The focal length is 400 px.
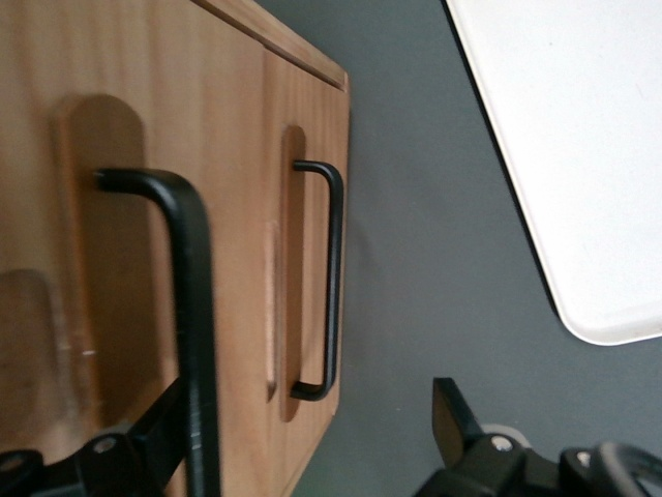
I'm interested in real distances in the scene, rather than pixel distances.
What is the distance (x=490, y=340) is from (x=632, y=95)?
0.758 ft

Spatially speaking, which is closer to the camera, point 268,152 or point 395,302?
point 268,152

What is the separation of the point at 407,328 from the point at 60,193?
336 millimetres

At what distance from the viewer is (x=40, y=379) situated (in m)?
0.113

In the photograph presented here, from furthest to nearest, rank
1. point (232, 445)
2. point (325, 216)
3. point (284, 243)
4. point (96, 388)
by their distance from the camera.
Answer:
point (325, 216) → point (284, 243) → point (232, 445) → point (96, 388)

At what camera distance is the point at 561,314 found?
13.77 inches

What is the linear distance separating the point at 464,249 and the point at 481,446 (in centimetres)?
28.7

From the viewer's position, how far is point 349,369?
1.403ft

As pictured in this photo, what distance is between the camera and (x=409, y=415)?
0.416m

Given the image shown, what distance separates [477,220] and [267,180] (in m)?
0.213

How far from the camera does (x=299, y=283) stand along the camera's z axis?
0.273 m

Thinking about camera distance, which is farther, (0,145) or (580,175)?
(580,175)

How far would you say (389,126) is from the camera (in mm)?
365

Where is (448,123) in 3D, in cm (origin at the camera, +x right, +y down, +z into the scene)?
(9.9, -11.0, 34.9)

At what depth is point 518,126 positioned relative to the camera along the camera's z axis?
33.2 cm

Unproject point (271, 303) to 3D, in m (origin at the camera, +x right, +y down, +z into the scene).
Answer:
(-0.039, 0.033, 0.240)

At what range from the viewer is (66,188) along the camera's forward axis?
11.5 cm

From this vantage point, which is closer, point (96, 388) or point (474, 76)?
point (96, 388)

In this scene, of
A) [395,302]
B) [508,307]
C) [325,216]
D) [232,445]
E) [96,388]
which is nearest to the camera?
[96,388]

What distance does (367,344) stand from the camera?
415 millimetres

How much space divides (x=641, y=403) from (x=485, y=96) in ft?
0.980

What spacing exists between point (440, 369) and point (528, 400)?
0.084 metres

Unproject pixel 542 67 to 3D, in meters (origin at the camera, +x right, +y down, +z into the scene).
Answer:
(0.167, -0.146, 0.318)
